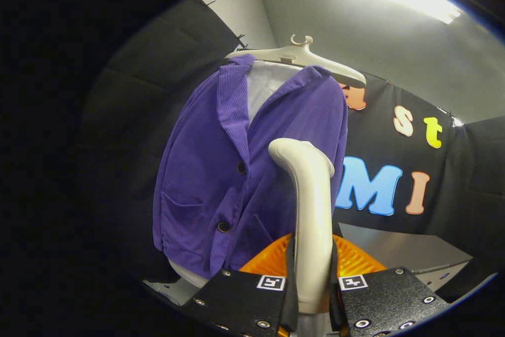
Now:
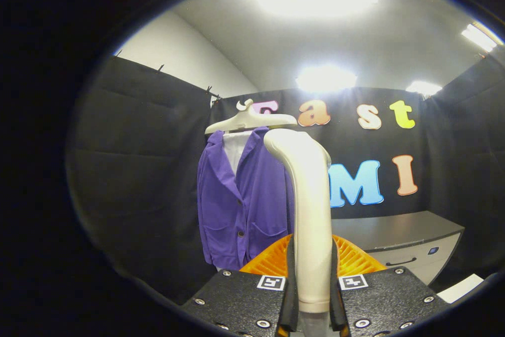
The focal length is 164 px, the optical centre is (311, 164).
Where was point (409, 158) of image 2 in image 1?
[426, 177]
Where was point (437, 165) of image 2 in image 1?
[448, 192]
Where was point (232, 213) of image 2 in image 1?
[219, 185]
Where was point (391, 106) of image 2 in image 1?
[425, 119]
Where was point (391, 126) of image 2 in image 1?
[420, 139]
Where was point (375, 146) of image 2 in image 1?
[400, 153]
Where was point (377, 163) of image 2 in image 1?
[400, 172]
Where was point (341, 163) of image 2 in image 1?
[362, 159]
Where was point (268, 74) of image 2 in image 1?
hidden
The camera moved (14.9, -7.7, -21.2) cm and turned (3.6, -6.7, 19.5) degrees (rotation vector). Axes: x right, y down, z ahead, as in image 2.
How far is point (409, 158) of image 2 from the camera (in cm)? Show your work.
In image 1: (426, 177)
Lens distortion: too large to triangulate
Depth by eye ≈ 96.7 cm
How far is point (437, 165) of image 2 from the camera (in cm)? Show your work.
In image 1: (448, 192)
Lens distortion: too large to triangulate
Depth by eye ≈ 87.5 cm
